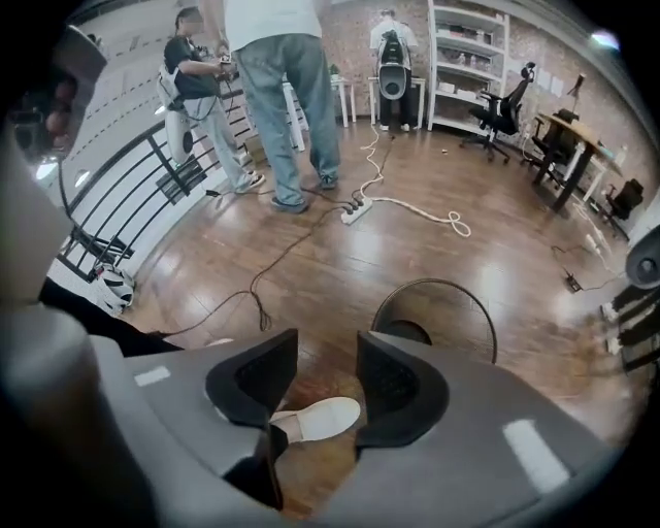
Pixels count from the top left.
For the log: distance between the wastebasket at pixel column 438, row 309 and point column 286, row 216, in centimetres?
Just about 85.7 centimetres.
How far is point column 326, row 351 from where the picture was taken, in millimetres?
I'd say 446 millimetres.
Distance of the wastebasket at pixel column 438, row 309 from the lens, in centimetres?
Its depth is about 44.9 centimetres.
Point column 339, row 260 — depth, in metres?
Somewhere near 0.632 metres.
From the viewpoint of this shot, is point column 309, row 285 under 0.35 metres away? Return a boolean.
False
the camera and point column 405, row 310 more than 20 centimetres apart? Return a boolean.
True
